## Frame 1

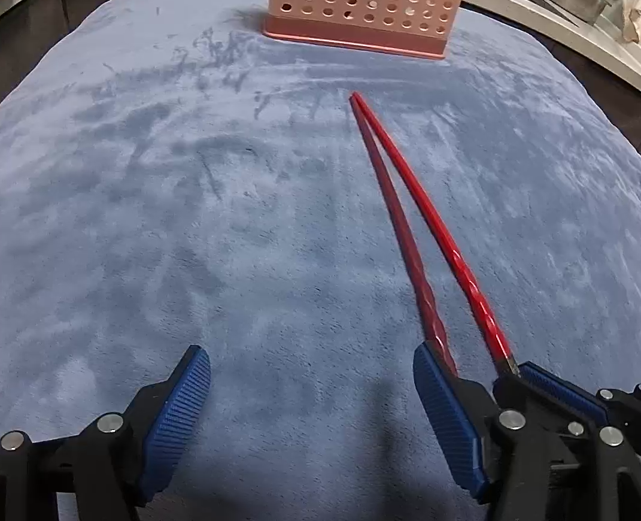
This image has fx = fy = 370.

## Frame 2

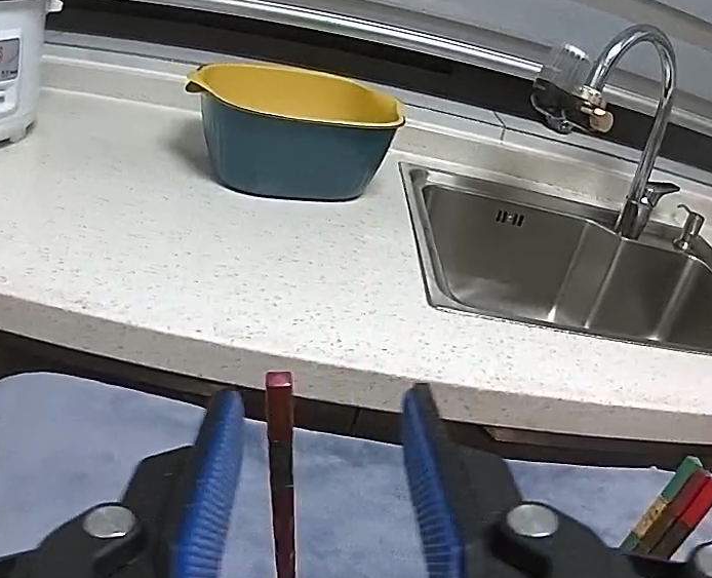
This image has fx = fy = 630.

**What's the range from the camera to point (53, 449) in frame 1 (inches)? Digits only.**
3

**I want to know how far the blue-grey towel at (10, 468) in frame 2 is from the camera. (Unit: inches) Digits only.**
15

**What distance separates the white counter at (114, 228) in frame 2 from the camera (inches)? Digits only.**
24

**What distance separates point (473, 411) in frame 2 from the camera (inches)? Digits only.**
21

